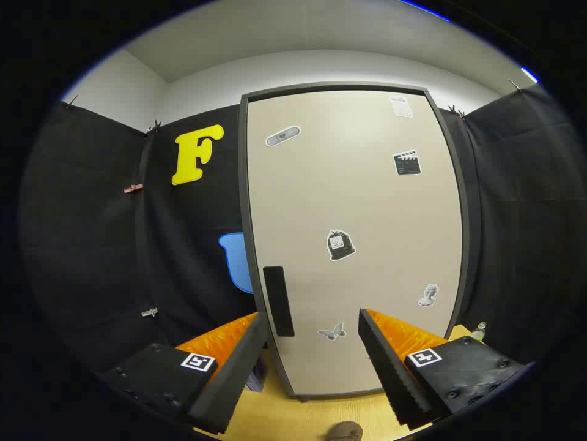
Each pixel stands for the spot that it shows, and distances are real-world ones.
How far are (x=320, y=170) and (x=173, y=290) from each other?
854mm

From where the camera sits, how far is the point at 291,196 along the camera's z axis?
0.266 metres

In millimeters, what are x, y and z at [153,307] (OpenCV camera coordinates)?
(-679, 453, 692)

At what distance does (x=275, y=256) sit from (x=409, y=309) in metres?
0.223

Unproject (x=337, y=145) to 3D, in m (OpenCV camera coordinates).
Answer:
(0.058, -0.120, 0.255)

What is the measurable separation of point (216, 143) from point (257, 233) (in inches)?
27.06

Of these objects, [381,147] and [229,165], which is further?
[229,165]

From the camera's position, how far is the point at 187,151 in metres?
0.755

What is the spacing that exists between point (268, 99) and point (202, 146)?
618 mm

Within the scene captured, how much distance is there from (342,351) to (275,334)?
0.117m

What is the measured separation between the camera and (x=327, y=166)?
0.845 ft

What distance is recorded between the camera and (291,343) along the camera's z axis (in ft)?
0.880

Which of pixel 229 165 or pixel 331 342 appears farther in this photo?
pixel 229 165

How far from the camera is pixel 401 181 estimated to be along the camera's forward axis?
0.240 m

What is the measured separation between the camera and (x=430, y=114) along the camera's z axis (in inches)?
8.94

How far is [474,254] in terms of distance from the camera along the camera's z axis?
0.692 meters

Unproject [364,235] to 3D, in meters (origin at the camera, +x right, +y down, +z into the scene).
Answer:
(0.092, 0.022, 0.250)

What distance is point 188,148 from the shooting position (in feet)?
2.478

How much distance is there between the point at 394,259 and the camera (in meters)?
0.243

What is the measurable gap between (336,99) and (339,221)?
0.717 feet

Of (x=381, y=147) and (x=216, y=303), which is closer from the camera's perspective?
(x=381, y=147)
